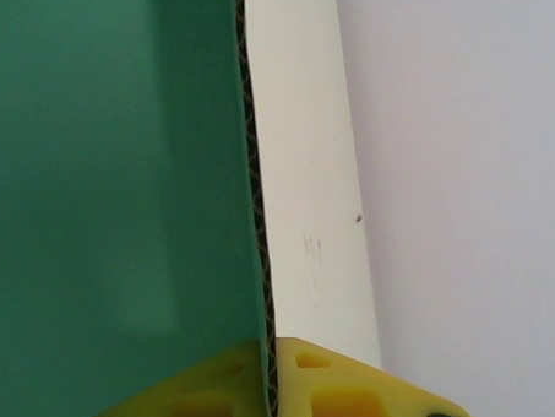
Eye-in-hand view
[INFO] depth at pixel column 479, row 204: 439 mm
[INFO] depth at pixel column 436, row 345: 512 mm
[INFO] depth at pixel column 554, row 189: 409 mm
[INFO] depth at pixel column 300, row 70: 363 mm
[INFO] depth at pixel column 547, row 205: 415 mm
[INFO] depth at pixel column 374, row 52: 430 mm
